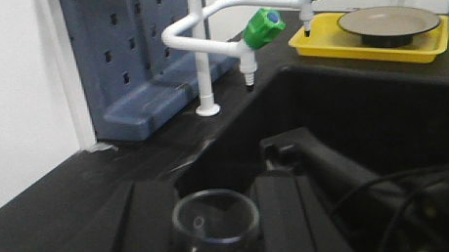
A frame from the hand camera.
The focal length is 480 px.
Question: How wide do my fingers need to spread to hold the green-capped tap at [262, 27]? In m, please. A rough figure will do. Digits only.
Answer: 0.04

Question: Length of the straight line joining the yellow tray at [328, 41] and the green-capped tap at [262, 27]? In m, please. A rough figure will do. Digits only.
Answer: 0.55

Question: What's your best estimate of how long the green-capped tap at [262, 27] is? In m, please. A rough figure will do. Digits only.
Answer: 0.06

